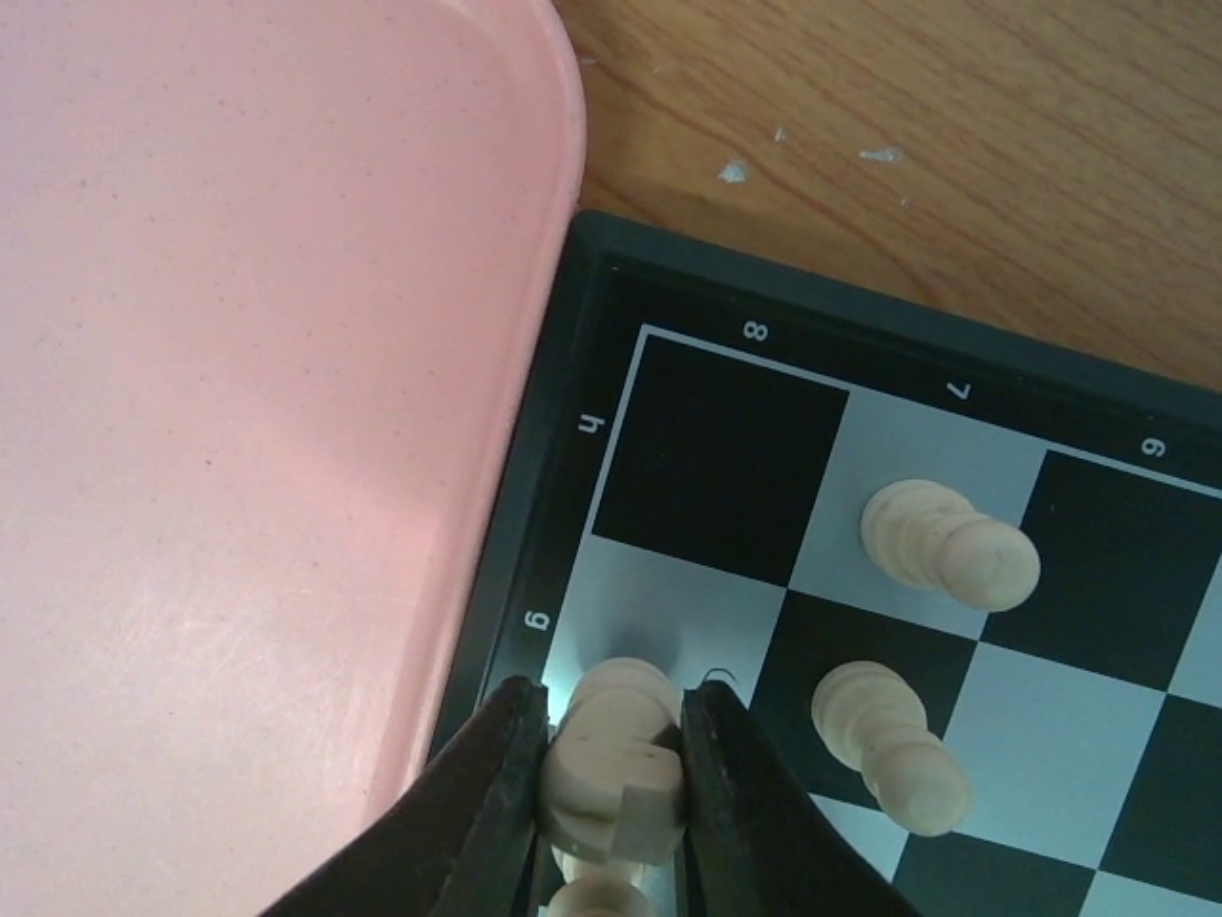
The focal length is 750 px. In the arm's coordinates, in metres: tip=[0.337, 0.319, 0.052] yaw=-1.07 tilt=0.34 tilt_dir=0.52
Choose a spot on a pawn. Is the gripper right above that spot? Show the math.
Pawn: at (927, 535)
Spot straight below the gripper: (620, 722)
Gap right in the picture ≈ 0.040 m
Gap up in the picture ≈ 0.023 m
Picture right, in the arm's axes = (cos(yaw), sin(yaw)) = (cos(-1.07), sin(-1.07)) = (0.480, -0.877)
Picture up, in the arm's axes = (-sin(yaw), cos(yaw)) = (0.877, 0.480)
Move = gap right × picture right + gap up × picture up = 0.040 × (0.480, -0.877) + 0.023 × (0.877, 0.480) = (0.039, -0.024) m
New position = tip + move = (0.337, 0.319) + (0.039, -0.024) = (0.376, 0.295) m
Distance to move = √(0.039² + (-0.024)²) = 0.046 m
Lined up (within 0.02 m)? 0.046 ≥ 0.02, so no
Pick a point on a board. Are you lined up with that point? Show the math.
Board: at (722, 402)
Spot straight below the gripper: (620, 722)
Gap right in the picture ≈ 0.014 m
Gap up in the picture ≈ 0.040 m
Picture right, in the arm's axes = (cos(yaw), sin(yaw)) = (cos(-1.07), sin(-1.07)) = (0.480, -0.877)
Picture up, in the arm's axes = (-sin(yaw), cos(yaw)) = (0.877, 0.480)
Move = gap right × picture right + gap up × picture up = 0.014 × (0.480, -0.877) + 0.040 × (0.877, 0.480) = (0.042, 0.007) m
New position = tip + move = (0.337, 0.319) + (0.042, 0.007) = (0.379, 0.326) m
Distance to move = √(0.042² + 0.007²) = 0.043 m
Lined up (within 0.02 m)? 0.043 ≥ 0.02, so no
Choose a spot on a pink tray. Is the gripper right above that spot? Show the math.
Pink tray: at (287, 214)
Spot straight below the gripper: (620, 722)
Gap right in the picture ≈ -0.056 m
Gap up in the picture ≈ 0.071 m
Picture right, in the arm's axes = (cos(yaw), sin(yaw)) = (cos(-1.07), sin(-1.07)) = (0.480, -0.877)
Picture up, in the arm's axes = (-sin(yaw), cos(yaw)) = (0.877, 0.480)
Move = gap right × picture right + gap up × picture up = -0.056 × (0.480, -0.877) + 0.071 × (0.877, 0.480) = (0.035, 0.083) m
New position = tip + move = (0.337, 0.319) + (0.035, 0.083) = (0.372, 0.402) m
Distance to move = √(0.035² + 0.083²) = 0.090 m
Lined up (within 0.02 m)? 0.090 ≥ 0.02, so no
